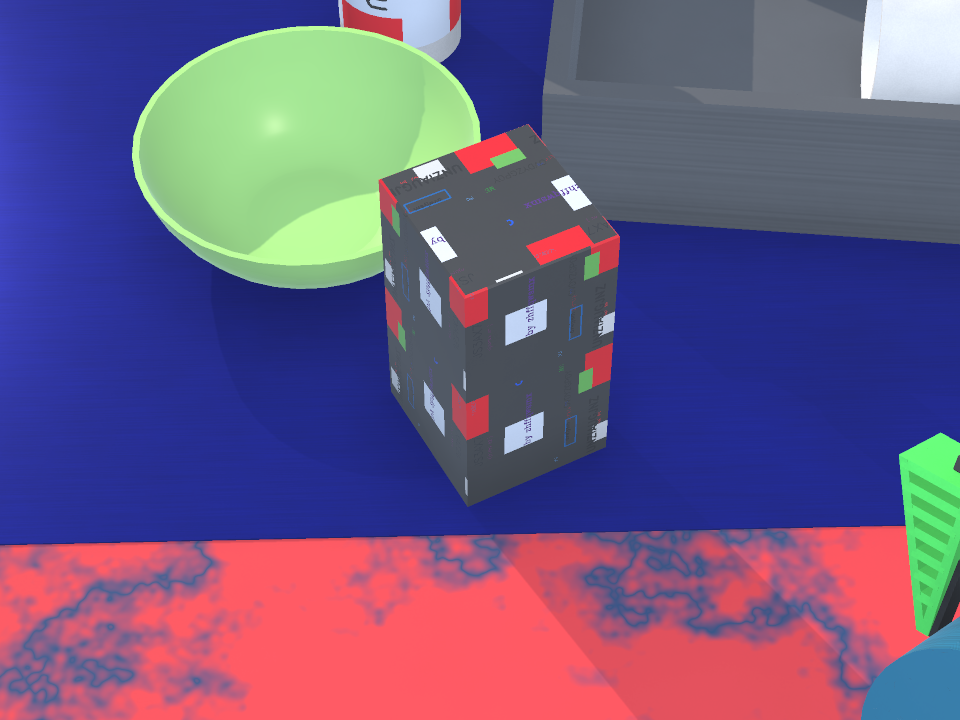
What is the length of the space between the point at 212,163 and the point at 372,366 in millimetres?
136

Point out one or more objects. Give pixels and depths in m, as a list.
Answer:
- bowl [294,149]: 0.957 m

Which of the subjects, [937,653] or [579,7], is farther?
[579,7]

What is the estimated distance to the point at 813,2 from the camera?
1031mm

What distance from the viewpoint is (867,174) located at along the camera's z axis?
0.90 meters

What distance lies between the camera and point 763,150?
2.929ft

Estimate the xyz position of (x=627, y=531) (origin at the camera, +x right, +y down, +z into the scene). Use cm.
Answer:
(6.0, 6.9, 82.1)

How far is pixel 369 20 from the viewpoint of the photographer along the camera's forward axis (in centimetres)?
98.1

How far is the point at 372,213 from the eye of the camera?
93.3 cm

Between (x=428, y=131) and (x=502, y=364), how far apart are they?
0.20 m

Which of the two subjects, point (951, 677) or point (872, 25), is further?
point (872, 25)

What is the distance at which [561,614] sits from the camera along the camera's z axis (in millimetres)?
795

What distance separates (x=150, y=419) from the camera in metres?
0.86

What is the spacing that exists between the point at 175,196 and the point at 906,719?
0.42 meters

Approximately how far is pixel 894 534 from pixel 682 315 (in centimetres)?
14.2

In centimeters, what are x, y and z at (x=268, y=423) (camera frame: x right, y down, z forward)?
(-8.9, 2.7, 85.7)

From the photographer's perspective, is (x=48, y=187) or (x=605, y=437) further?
(x=48, y=187)

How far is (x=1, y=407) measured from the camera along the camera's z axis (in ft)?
2.83
